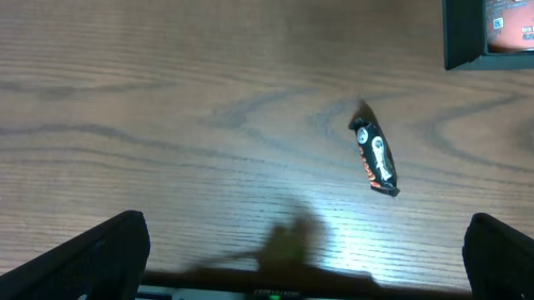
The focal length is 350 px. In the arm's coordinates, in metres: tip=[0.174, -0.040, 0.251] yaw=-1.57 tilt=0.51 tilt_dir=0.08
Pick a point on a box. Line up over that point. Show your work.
Box: at (466, 54)
Spot straight below the gripper: (311, 155)
Error right in the image ≈ 0.135 m
Error up in the image ≈ 0.094 m
Image right, in the arm's axes = (cos(yaw), sin(yaw)) = (cos(-1.57), sin(-1.57)) = (0.001, -1.000)
Image up, in the arm's axes = (-sin(yaw), cos(yaw)) = (1.000, 0.001)
Move = error right × image right + error up × image up = 0.135 × (0.001, -1.000) + 0.094 × (1.000, 0.001) = (0.094, -0.135) m
Goal = tip + move = (0.174, -0.040) + (0.094, -0.135) = (0.268, -0.175) m
Length of the move = √(0.094² + (-0.135)²) = 0.165 m
Already lined up (within 0.02 m)? 0.165 ≥ 0.02, so no
